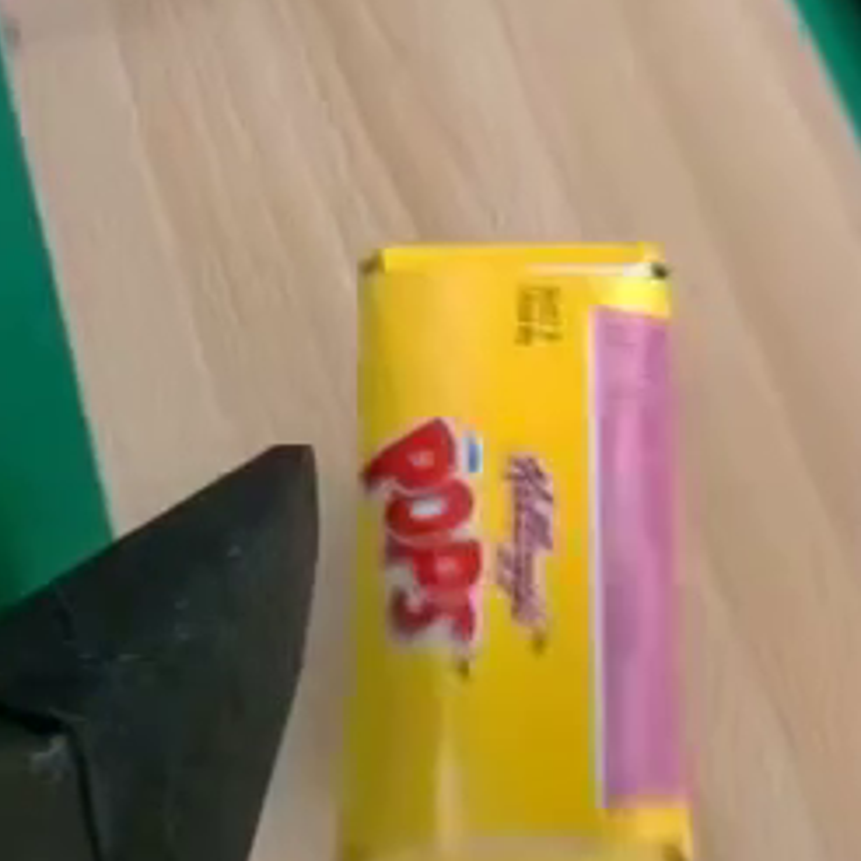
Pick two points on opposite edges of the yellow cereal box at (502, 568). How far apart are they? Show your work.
True span ≈ 3.7 cm
Edges: (355, 568), (673, 568)
Span in the image = 673 − 355 = 318 px
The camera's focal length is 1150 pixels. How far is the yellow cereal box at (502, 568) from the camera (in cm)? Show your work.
Depth = focal length × true span / span in the image = 1150 × 3.7 / 318 = 13.4 cm
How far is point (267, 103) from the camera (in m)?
0.283
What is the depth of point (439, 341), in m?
0.138
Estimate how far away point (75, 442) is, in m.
0.400
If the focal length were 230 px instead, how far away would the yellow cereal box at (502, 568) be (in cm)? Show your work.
Depth = focal length × true span / span in the image = 230 × 3.7 / 318 = 2.7 cm
